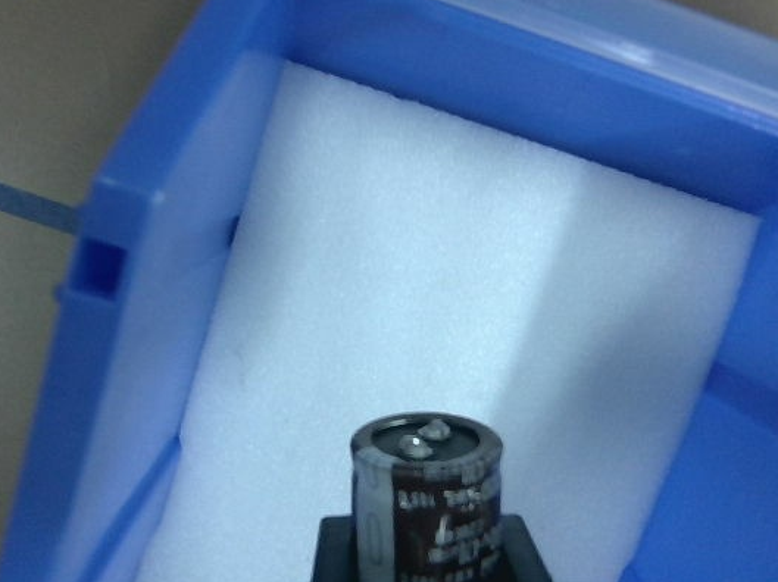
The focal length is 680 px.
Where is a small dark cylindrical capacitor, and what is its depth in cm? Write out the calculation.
Pixel: (427, 468)
Edge pixels: (356, 535), (499, 535)
Span in pixels = 499 - 356 = 143 px
Actual span ≈ 2.9 cm
Distance = focal length * actual span / span in pixels = 680 * 2.9 / 143 = 13.8 cm
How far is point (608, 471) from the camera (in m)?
0.283
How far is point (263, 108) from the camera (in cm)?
23.6
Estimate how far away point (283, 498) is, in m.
0.278
